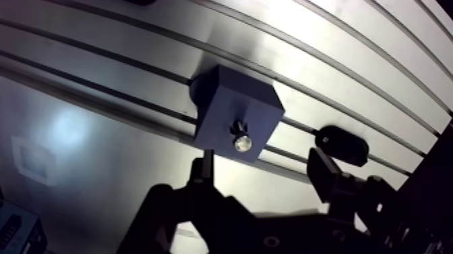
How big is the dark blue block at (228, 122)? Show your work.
Physical size ≈ 9.6 cm
Opposite edges: (216, 152), (247, 75)
Size in the image = √((247 − 216)² + (152 − 75)²) = 83 px
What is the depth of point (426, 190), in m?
0.42
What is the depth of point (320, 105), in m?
0.33
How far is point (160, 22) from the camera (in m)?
0.28
